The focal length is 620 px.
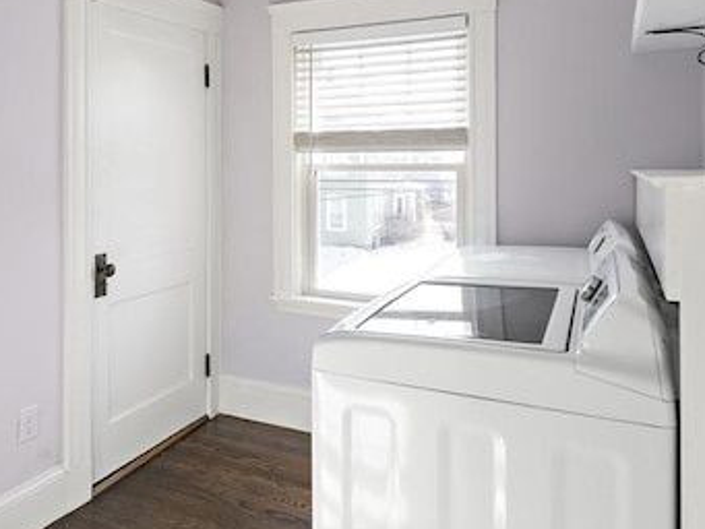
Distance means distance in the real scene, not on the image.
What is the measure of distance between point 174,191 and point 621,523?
2.44 meters

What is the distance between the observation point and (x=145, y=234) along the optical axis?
9.41 ft

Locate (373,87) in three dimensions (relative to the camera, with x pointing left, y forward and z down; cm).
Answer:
(-9, 298, -86)

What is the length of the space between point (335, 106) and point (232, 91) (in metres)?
0.60

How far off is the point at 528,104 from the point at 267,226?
142 cm

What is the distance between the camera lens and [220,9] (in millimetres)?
3205

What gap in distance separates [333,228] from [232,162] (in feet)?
2.17

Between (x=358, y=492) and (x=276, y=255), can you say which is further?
(x=276, y=255)

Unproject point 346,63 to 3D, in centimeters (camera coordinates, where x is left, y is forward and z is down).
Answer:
(4, 301, -100)

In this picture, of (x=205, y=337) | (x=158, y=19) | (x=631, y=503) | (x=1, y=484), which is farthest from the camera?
(x=205, y=337)

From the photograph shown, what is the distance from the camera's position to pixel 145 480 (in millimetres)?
2769

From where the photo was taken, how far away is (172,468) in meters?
2.88

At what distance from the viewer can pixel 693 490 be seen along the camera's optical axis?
1140 millimetres

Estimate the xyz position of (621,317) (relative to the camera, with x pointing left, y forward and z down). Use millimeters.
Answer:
(-497, 1208, 94)

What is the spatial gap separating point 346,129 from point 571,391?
6.92 feet

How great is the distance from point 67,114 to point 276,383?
1.71 meters

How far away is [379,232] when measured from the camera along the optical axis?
123 inches

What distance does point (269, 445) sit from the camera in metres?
3.11

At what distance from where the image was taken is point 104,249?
8.67 feet

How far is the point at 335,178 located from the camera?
10.4 ft

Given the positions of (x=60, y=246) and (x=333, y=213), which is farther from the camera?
(x=333, y=213)

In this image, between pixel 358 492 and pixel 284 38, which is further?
pixel 284 38

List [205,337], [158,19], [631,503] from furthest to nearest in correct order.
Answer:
[205,337]
[158,19]
[631,503]
